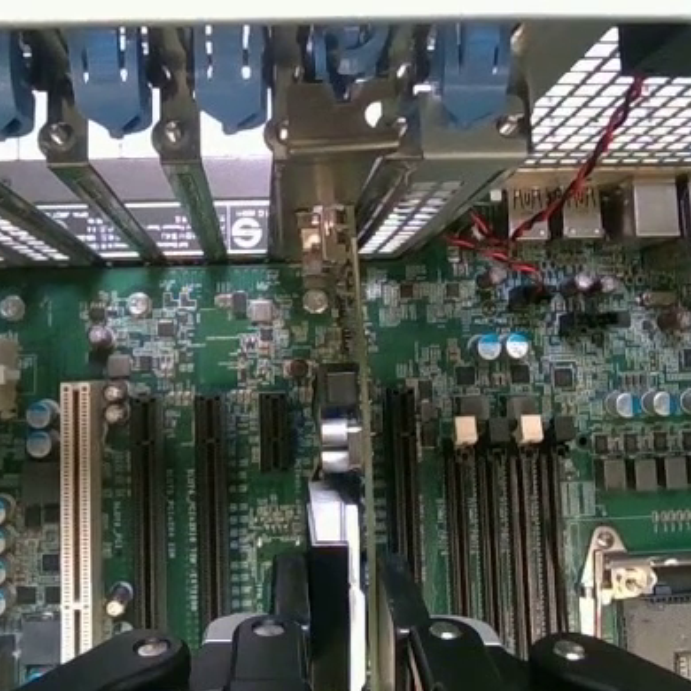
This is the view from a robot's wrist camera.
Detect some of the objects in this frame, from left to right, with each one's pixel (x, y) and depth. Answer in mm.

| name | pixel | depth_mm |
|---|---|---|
| white expansion slot | [82, 427] | 217 |
| blue plastic clip | [108, 69] | 112 |
| black memory slot | [147, 459] | 225 |
| black memory slot | [209, 427] | 226 |
| blue plastic clip | [231, 87] | 115 |
| black memory slot | [277, 449] | 226 |
| blue plastic clip | [344, 55] | 117 |
| black memory slot | [399, 404] | 226 |
| black memory slot | [458, 466] | 228 |
| blue plastic clip | [470, 71] | 114 |
| blue capacitor | [486, 346] | 227 |
| red wire | [488, 245] | 230 |
| black memory slot | [489, 548] | 226 |
| black memory slot | [520, 551] | 226 |
| black memory slot | [548, 466] | 228 |

